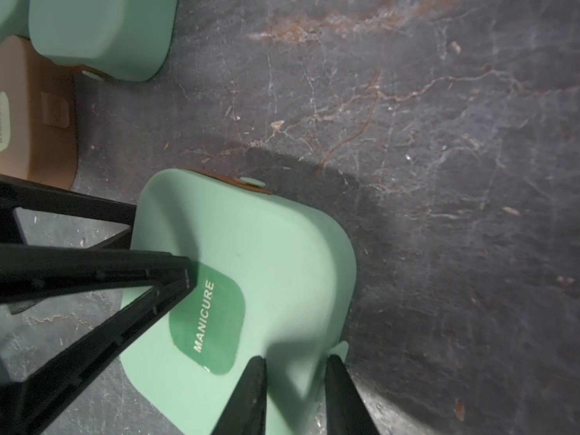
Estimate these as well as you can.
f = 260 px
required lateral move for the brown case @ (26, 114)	left
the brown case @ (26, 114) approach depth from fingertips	134 mm
